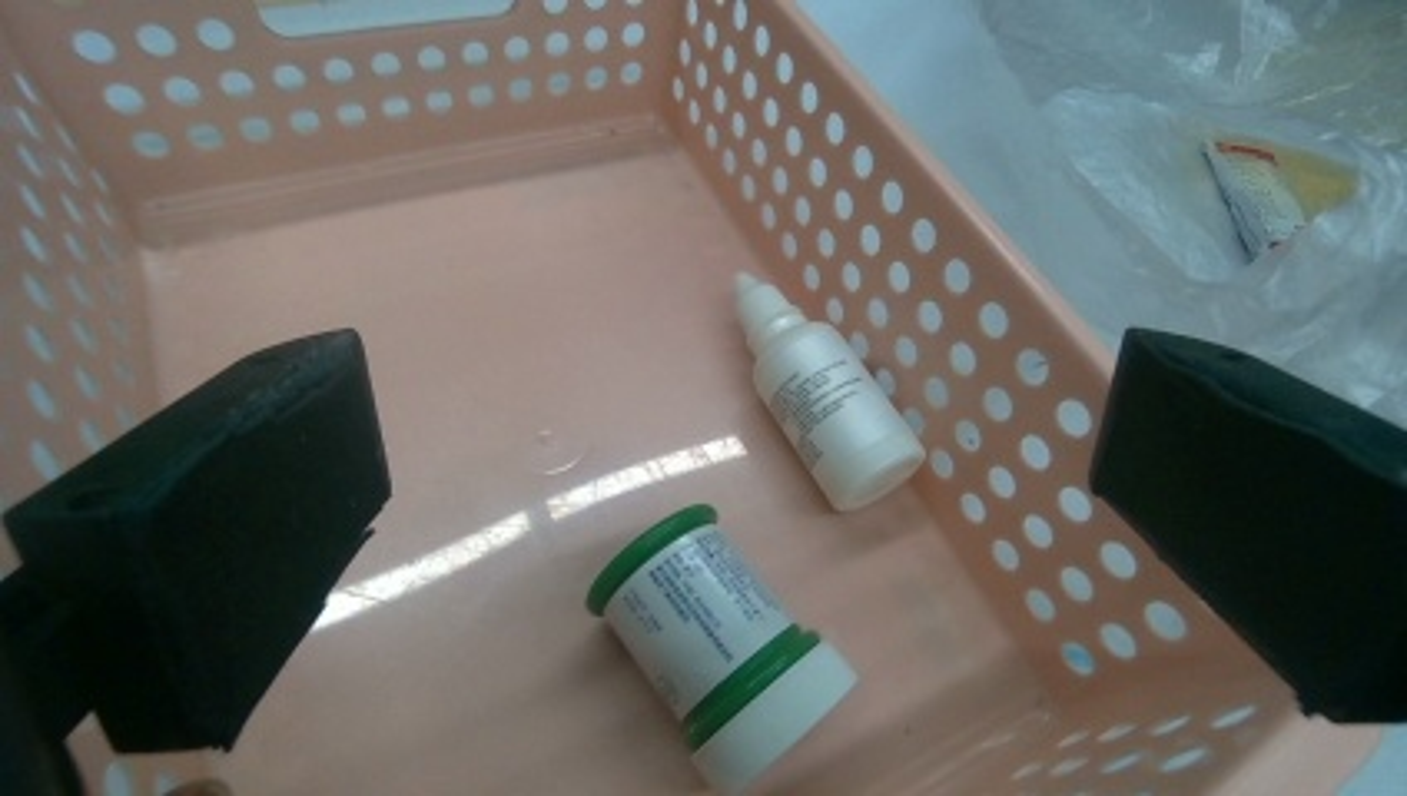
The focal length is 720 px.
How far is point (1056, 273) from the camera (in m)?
0.29
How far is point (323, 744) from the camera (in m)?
0.17
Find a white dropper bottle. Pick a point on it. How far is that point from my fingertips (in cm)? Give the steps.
Where the fingertips would meet: at (736, 367), depth: about 10.8 cm
White dropper bottle: at (824, 412), depth: about 20.1 cm
Forward = object depth - fingertip depth = 20.1 - 10.8 = 9.3 cm
Right of the fingertips: about 2.9 cm
Down from the fingertips: about 0.8 cm
Distance = sqrt(forward^2 + right^2 + down^2) = sqrt(9.3^2 + 2.9^2 + 0.8^2) = 9.8 cm
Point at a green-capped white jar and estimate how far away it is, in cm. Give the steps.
Pixel: (718, 641)
Edge pixels: (623, 547), (795, 741)
Span in pixels = sqrt((795 - 623)^2 + (741 - 547)^2) = 259 px
Real span: about 5.4 cm
Depth = focal length * real span / span in pixels = 720 * 5.4 / 259 = 15.0 cm
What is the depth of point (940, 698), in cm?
19.3
